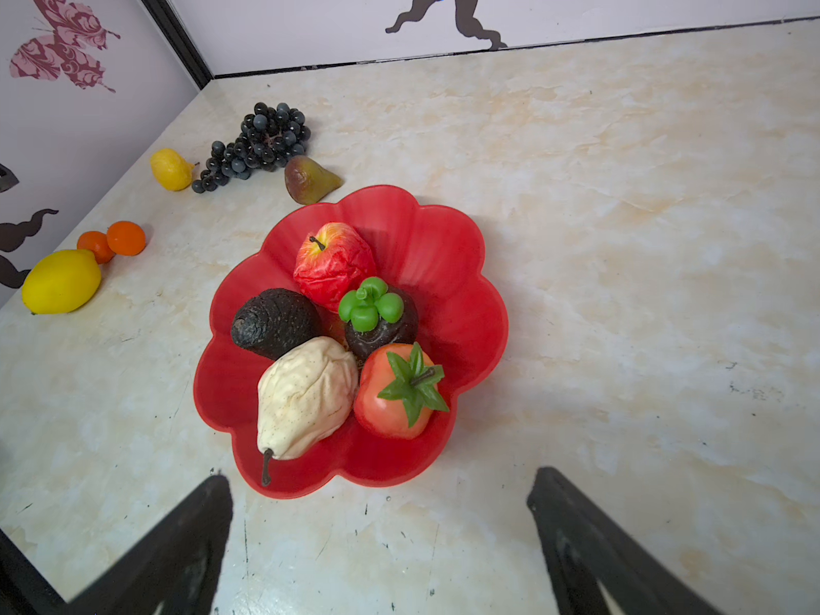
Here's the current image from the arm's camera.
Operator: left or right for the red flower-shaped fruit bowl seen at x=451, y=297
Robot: The red flower-shaped fruit bowl lies to the gripper's right.
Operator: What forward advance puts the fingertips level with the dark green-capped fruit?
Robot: The approach depth from the fingertips to the dark green-capped fruit is about 16.0 cm.
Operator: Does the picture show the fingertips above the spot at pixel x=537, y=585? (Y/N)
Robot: Y.
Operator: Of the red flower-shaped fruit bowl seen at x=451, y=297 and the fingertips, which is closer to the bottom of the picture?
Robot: The fingertips are closer to the bottom edge than the red flower-shaped fruit bowl seen at x=451, y=297.
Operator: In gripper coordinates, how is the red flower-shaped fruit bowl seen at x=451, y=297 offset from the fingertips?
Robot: The fingertips will meet the red flower-shaped fruit bowl seen at x=451, y=297 after a gripper-frame move of 5.5 cm right, 4.0 cm down and 19.3 cm forward.
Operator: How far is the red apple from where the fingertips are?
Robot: The red apple sits 20.3 cm from the gripper's fingertips.
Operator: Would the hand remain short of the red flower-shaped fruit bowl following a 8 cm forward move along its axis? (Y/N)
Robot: Y
